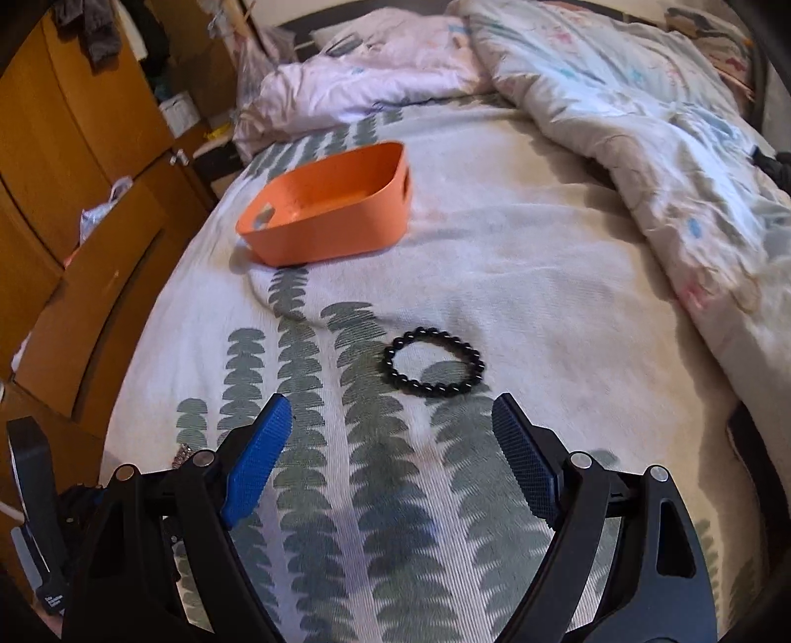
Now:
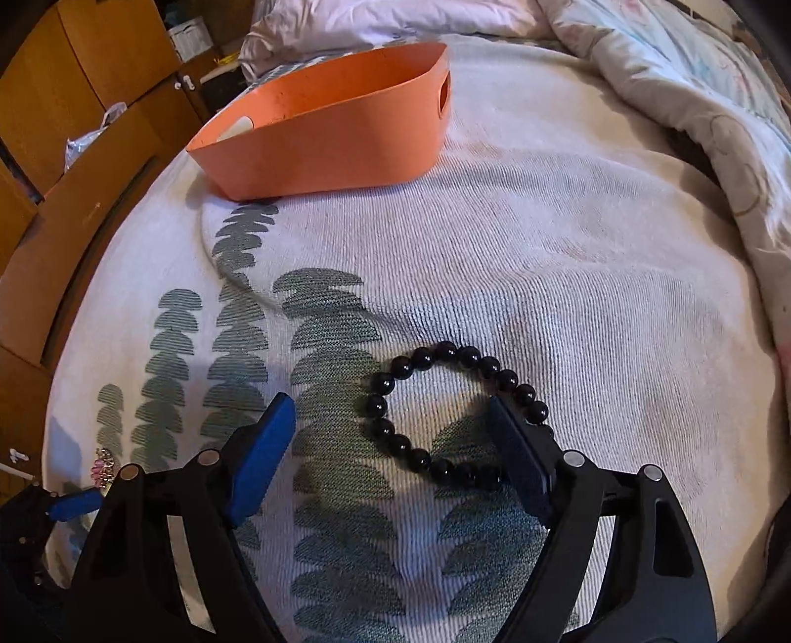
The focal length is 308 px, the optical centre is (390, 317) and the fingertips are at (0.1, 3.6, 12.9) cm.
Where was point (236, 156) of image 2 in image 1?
[274, 239]
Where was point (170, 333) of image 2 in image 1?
[241, 356]
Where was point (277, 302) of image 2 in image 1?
[324, 323]
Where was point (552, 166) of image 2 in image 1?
[479, 220]
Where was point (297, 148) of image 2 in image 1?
[316, 233]
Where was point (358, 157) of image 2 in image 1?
[358, 235]
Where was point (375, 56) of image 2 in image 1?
[356, 156]
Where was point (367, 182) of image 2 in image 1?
[365, 249]
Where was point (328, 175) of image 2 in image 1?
[338, 247]
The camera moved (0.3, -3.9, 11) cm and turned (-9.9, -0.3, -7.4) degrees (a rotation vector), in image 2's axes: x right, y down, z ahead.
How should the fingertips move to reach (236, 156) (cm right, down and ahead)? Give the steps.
Match in image 1: (274, 239)
Lens distortion: too large to triangulate
Depth: about 16.2 cm
Right of the camera: about -10.1 cm
Down from the camera: about -10.5 cm
From the fingertips = (right, down, depth) - fingertips = (-10.1, -10.5, 16.2) - (0.1, 3.6, 12.9) = (-10.2, -14.1, 3.3) cm
Between the fingers? no
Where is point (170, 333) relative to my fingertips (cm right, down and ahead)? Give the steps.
Match in image 1: (241, 356)
Lens distortion: too large to triangulate
Depth: about 16.9 cm
Right of the camera: about -15.0 cm
Down from the camera: about 1.1 cm
From the fingertips = (right, down, depth) - fingertips = (-15.0, 1.1, 16.9) - (0.1, 3.6, 12.9) = (-15.1, -2.5, 4.0) cm
Between the fingers? no
